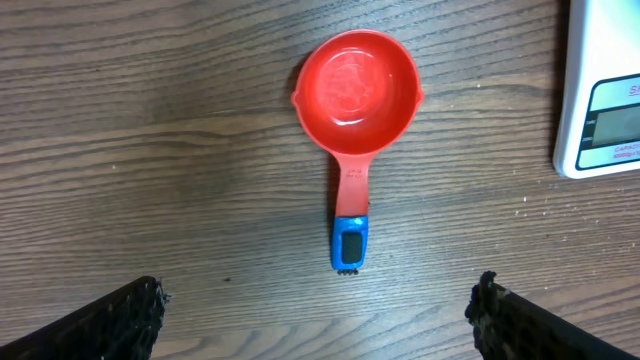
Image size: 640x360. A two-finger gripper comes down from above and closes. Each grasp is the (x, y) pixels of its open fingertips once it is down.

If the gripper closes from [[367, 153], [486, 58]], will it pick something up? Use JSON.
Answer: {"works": false, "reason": "finger_hits_object"}

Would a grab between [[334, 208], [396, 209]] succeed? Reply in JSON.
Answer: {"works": false, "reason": "off_balance"}

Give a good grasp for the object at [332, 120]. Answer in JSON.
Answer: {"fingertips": [[266, 101], [408, 146]]}

